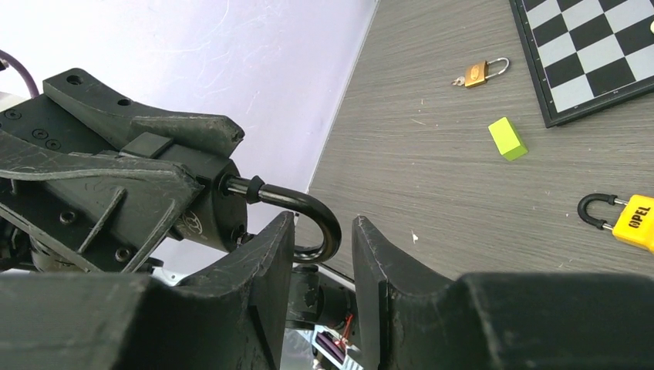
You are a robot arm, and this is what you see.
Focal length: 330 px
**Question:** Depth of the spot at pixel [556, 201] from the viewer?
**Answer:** About 373 millimeters from the camera.

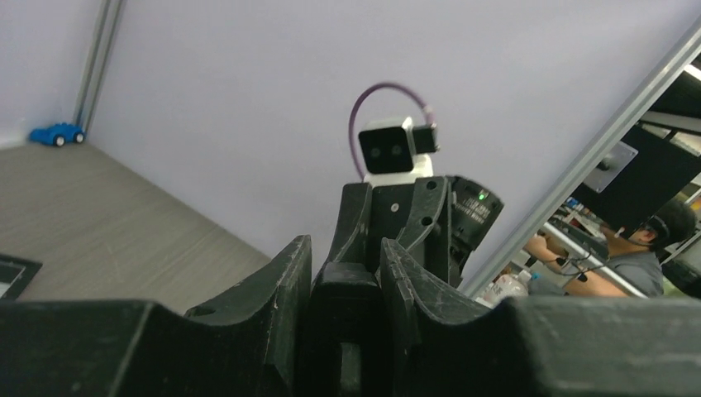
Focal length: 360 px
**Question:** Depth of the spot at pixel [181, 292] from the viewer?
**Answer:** About 651 millimeters from the camera.

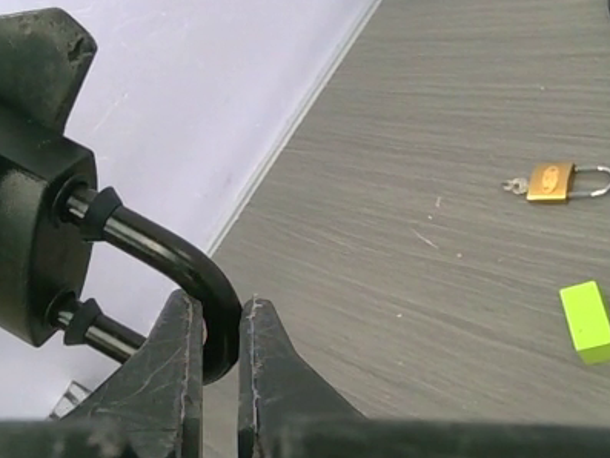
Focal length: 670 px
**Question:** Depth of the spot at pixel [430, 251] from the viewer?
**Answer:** About 605 millimeters from the camera.

